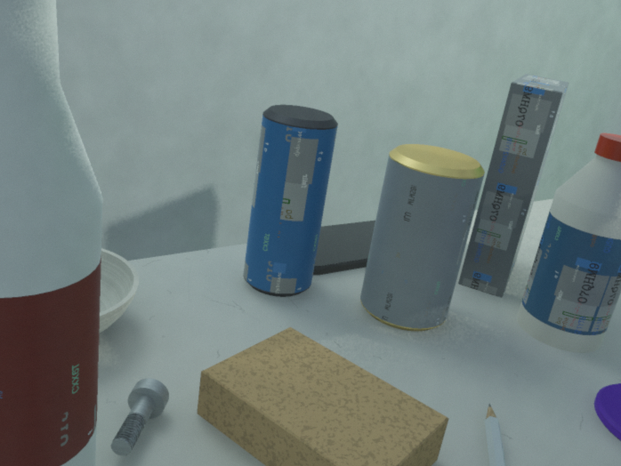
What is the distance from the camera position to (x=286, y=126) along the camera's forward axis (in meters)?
0.409

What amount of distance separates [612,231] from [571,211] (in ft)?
0.095

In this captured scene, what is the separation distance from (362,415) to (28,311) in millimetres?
168

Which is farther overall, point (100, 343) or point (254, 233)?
point (254, 233)

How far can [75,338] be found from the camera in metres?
0.218

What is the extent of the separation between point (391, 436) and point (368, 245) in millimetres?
275

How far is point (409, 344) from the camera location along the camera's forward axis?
0.425 m

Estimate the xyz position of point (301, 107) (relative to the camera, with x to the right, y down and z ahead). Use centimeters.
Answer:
(-0.7, -9.1, 44.7)

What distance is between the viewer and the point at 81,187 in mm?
204

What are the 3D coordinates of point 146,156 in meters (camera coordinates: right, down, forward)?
(-0.193, -0.090, 0.728)

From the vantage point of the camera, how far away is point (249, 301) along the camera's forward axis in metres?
0.447

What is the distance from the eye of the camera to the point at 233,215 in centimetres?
83.7

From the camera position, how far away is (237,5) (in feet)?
2.362

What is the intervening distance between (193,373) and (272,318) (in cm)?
8.4

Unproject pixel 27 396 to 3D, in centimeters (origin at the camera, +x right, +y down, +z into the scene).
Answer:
(-9.6, 5.5, 21.2)

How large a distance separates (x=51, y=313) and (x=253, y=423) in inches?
5.10

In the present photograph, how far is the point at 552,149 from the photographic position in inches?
48.79

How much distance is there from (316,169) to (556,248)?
0.179 m

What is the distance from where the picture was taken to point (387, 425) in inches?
11.78
